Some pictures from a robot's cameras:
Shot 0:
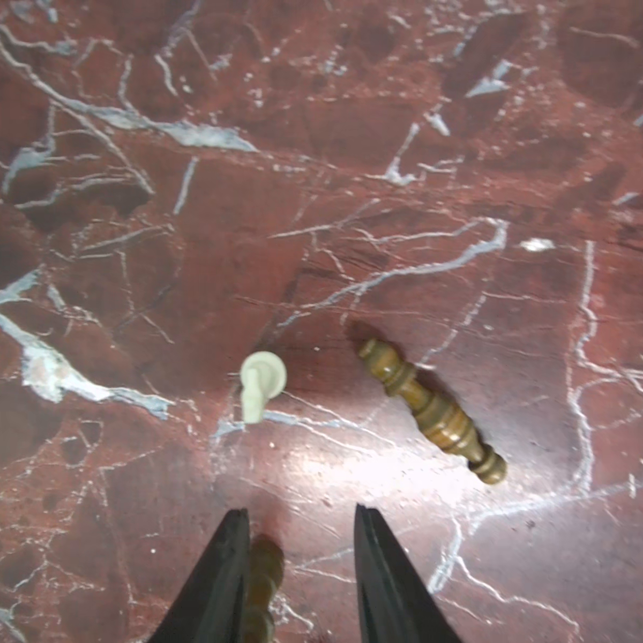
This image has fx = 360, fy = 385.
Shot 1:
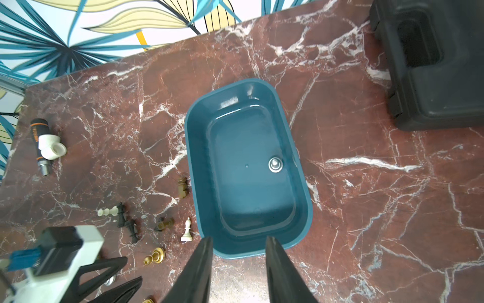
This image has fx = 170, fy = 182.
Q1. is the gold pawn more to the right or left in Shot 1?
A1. Left

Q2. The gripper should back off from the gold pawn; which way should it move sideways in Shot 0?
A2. Left

